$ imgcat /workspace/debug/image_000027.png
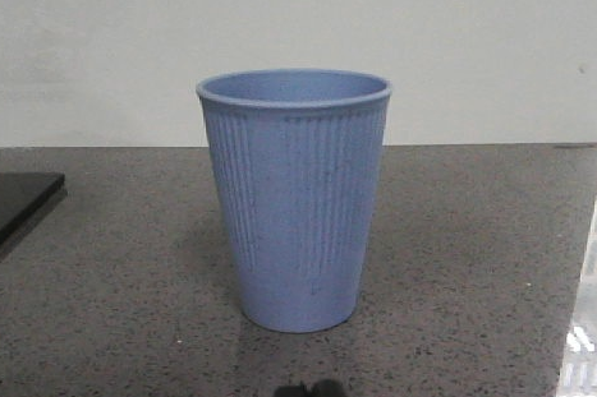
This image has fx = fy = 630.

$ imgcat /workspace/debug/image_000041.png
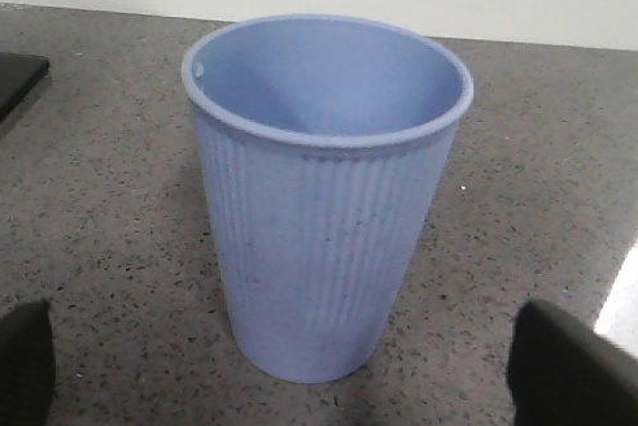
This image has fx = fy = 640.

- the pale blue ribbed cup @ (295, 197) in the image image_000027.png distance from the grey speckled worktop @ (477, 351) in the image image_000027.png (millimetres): 107
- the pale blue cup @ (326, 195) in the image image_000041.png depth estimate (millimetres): 156
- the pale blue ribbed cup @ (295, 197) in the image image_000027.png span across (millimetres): 65
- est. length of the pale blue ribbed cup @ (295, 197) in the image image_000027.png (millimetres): 124
